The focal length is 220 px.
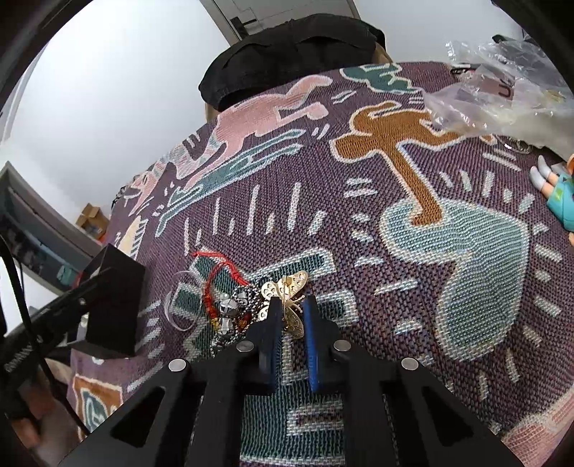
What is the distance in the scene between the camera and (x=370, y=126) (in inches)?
7.82

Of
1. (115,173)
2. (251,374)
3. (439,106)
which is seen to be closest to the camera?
(251,374)

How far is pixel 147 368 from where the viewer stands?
0.495 ft

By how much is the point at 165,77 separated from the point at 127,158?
0.79 metres

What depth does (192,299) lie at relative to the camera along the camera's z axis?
0.17 meters

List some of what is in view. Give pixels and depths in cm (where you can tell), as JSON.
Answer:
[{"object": "gold butterfly", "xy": [287, 287], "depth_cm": 13.4}, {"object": "thin silver ring", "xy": [177, 302]}, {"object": "small cartoon figurine", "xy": [560, 195]}]

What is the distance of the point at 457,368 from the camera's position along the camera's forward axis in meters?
0.07

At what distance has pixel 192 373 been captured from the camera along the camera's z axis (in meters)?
0.07

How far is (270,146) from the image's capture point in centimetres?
24.9

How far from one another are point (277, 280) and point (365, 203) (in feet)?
0.27

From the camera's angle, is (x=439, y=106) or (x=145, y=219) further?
(x=145, y=219)

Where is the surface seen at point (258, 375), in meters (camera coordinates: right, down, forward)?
(-0.012, 0.046, 0.069)

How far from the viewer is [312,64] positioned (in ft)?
1.23

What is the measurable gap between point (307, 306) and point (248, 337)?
35 mm

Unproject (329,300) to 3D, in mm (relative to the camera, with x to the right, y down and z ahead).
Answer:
(23, 31, 126)

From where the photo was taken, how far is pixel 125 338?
0.551 feet

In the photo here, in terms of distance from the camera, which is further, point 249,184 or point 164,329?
point 249,184

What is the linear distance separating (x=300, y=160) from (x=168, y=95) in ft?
5.27
